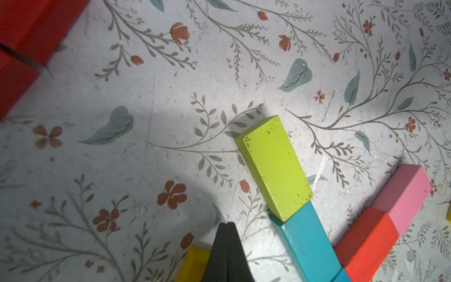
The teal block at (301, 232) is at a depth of 107 mm.
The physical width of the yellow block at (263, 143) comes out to 32 mm.
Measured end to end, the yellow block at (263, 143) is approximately 61 mm.
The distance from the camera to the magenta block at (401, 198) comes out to 140 mm.
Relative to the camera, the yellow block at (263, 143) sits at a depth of 98 mm.
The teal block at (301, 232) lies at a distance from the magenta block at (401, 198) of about 111 mm.
